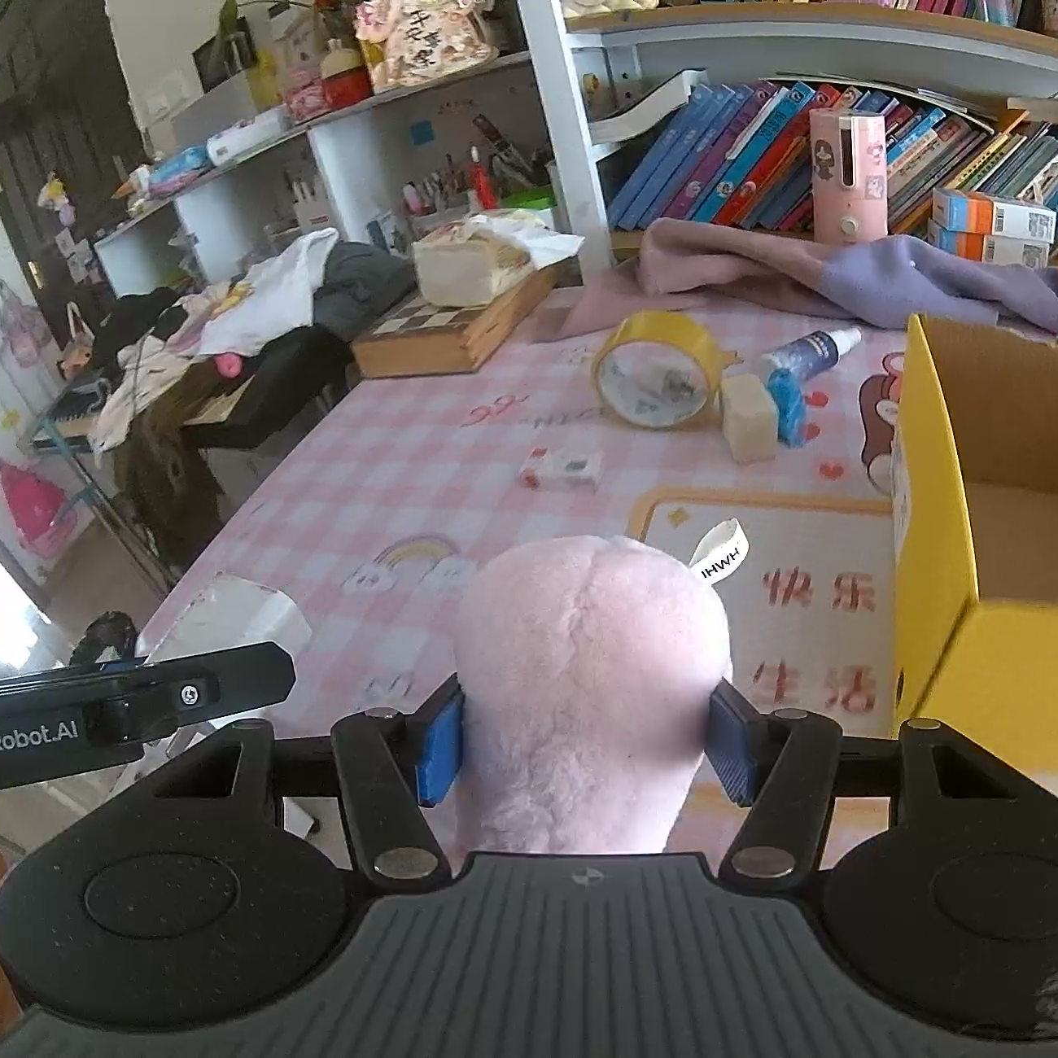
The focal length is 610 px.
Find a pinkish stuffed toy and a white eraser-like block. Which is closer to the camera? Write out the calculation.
Pinkish stuffed toy: at (592, 652), depth ≈ 11.8 cm
White eraser-like block: at (746, 402), depth ≈ 39.2 cm
Depths: 11.8 < 39.2
Answer: pinkish stuffed toy
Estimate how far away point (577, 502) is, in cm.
41.0
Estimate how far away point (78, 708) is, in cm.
9.0
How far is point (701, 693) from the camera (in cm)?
12.1
